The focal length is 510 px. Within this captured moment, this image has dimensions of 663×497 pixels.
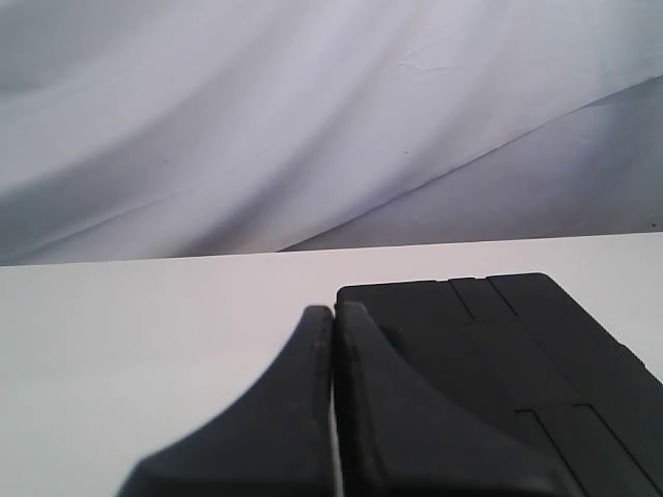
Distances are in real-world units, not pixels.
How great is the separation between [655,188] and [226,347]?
100.6cm

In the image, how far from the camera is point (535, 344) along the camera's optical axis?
408 mm

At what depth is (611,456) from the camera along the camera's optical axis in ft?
0.99

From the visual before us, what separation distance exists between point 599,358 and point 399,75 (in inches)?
25.45

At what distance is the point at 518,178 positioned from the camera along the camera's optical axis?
3.460ft

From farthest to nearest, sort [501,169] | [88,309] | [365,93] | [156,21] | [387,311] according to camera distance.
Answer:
[501,169], [365,93], [156,21], [88,309], [387,311]

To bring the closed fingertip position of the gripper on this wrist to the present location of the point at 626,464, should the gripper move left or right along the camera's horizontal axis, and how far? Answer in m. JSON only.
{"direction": "right", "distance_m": 0.169}

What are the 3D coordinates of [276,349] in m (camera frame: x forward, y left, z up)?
(0.509, 0.053, -0.124)

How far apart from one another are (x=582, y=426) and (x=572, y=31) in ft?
2.63

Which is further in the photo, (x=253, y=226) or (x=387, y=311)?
(x=253, y=226)

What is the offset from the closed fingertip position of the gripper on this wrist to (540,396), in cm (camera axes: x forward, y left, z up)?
(23.2, -14.2, -8.5)

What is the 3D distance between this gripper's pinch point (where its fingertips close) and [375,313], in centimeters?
34.3

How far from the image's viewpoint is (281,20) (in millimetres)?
846

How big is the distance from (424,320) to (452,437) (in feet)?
1.28

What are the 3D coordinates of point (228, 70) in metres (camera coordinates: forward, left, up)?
(0.870, 0.172, 0.263)

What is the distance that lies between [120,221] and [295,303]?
53.9 centimetres

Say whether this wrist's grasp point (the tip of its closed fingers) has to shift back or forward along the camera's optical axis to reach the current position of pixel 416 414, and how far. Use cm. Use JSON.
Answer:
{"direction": "back", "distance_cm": 4.9}

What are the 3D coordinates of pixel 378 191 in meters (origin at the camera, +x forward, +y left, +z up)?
(1.020, -0.098, 0.069)

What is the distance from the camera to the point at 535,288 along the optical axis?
1.637 ft

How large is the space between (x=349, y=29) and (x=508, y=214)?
515 mm

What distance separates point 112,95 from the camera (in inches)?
34.43

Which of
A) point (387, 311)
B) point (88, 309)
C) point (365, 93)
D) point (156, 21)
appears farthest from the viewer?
point (365, 93)

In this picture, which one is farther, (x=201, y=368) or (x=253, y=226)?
(x=253, y=226)

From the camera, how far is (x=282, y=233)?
103.3 cm

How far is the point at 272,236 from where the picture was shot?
1034 mm

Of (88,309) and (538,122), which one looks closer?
(88,309)

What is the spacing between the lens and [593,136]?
3.368 ft
